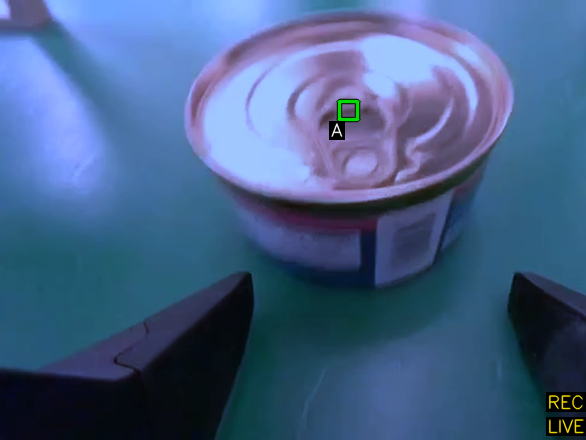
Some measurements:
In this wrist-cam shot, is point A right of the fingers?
No
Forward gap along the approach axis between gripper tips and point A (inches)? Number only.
0.5
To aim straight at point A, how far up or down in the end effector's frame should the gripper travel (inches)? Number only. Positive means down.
-1.9
